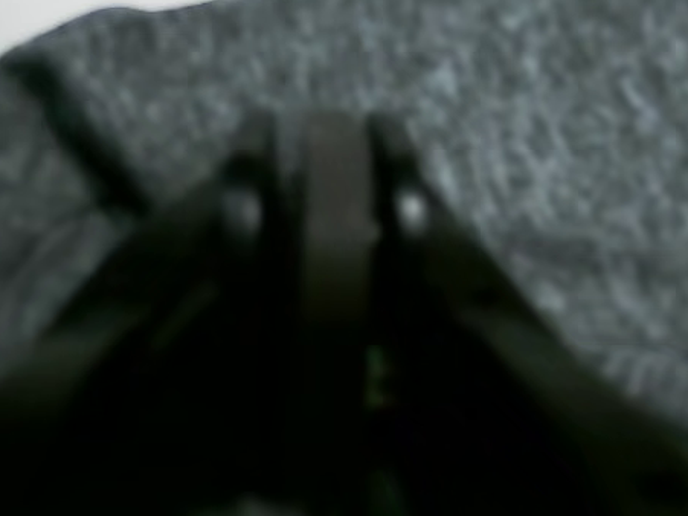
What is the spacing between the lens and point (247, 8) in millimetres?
123

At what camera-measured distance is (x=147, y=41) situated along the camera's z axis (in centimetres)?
12.1

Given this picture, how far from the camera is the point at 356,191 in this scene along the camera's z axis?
0.102m

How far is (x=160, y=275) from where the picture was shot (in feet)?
0.283

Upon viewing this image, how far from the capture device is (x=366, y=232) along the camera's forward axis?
0.101m

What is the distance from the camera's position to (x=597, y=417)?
70mm
